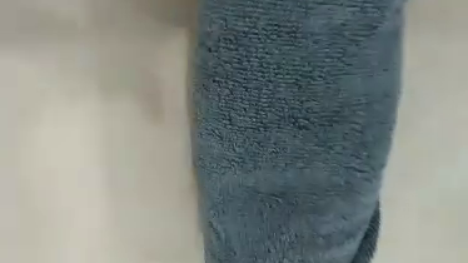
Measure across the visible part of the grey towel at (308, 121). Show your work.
Actual size ≈ 8.2 cm
Endpoints: (191, 110), (393, 130)
Apparent size = √((393 - 191)² + (130 - 110)²) = 203 px
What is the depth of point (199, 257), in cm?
25.6
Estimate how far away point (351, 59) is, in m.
0.151
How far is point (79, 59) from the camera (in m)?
0.182
